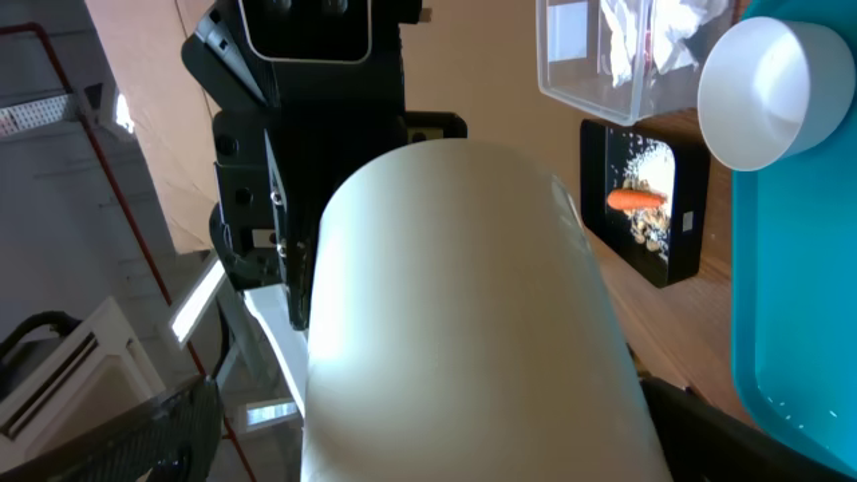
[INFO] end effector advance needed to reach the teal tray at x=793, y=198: 29 centimetres
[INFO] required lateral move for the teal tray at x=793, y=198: Right
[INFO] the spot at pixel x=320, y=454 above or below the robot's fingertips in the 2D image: Below
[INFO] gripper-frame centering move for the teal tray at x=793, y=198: Right: 32 centimetres; down: 5 centimetres
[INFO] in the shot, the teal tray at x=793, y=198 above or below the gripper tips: Above
